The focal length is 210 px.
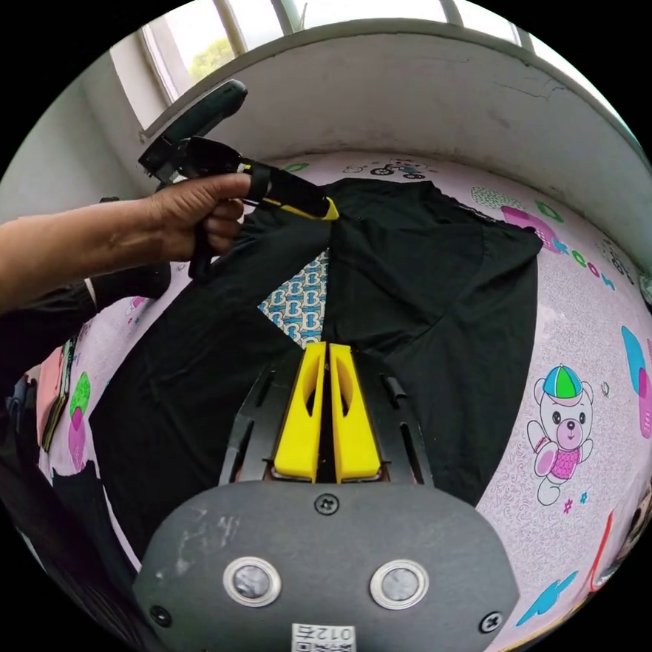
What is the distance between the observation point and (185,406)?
16.8cm

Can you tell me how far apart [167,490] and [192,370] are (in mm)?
130

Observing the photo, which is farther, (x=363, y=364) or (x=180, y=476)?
(x=180, y=476)

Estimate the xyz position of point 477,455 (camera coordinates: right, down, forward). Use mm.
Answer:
(109, 90, 104)

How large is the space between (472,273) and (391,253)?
90 millimetres

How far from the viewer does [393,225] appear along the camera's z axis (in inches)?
9.62

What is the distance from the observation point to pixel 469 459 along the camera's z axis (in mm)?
105

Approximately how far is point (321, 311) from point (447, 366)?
120mm

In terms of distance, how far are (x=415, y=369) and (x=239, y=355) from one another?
15.6 centimetres

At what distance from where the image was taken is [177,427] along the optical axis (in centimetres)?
15.7

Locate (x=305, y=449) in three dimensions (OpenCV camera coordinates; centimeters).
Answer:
(-0.7, 3.9, 5.8)

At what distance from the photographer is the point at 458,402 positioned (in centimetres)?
12.7

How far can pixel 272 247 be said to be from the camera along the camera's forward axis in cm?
25.9

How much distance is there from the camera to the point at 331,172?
1.304ft

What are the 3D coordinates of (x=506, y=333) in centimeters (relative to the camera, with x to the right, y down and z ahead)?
(15.8, 0.3, 14.1)

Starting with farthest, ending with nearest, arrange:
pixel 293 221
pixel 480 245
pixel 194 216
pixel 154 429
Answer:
pixel 293 221 → pixel 480 245 → pixel 154 429 → pixel 194 216

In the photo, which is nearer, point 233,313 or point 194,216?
point 194,216

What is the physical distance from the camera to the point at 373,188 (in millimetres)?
303

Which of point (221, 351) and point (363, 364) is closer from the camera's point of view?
point (363, 364)

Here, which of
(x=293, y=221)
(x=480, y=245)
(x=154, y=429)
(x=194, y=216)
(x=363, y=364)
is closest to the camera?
(x=363, y=364)

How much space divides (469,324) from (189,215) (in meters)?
0.239

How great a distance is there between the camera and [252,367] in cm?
17.5

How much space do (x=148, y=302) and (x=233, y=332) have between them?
0.778 ft
